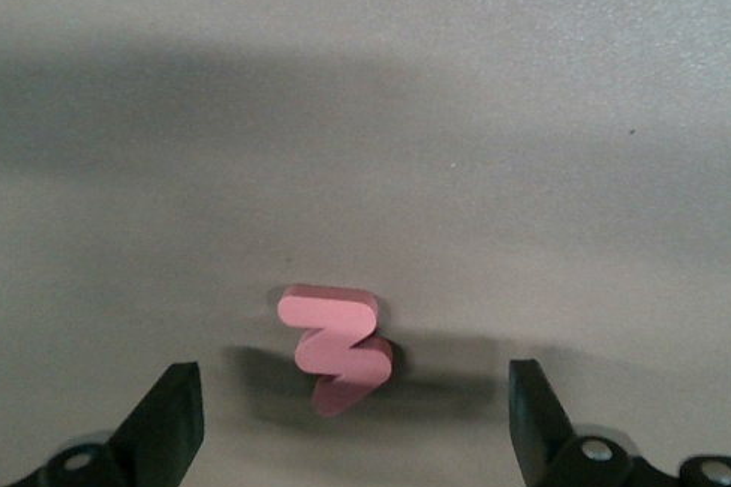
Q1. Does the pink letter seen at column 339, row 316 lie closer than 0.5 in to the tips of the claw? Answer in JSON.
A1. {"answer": false}

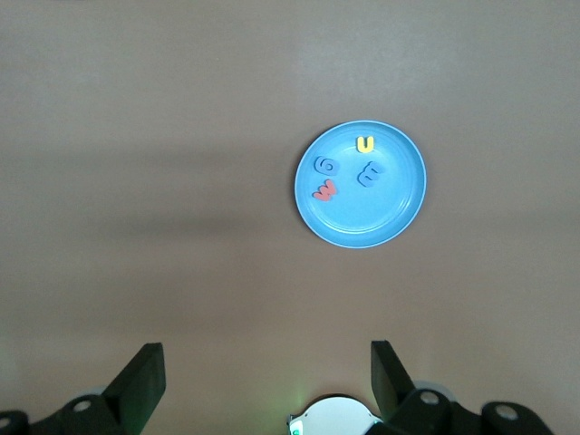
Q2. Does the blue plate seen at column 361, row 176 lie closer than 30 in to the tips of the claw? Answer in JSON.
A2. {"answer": true}

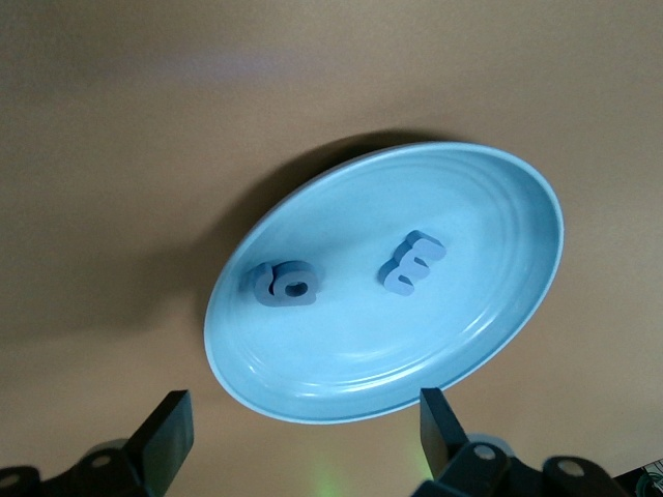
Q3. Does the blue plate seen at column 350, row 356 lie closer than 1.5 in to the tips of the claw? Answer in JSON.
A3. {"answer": false}

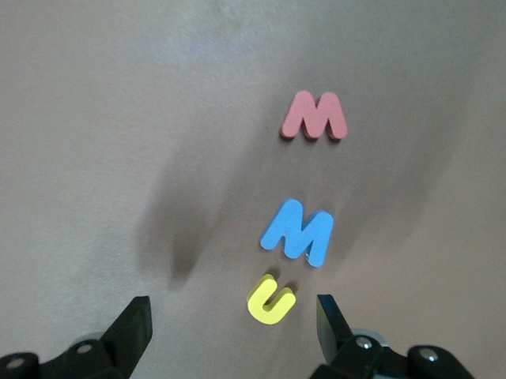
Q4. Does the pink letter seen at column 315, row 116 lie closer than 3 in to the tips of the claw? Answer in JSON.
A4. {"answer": false}

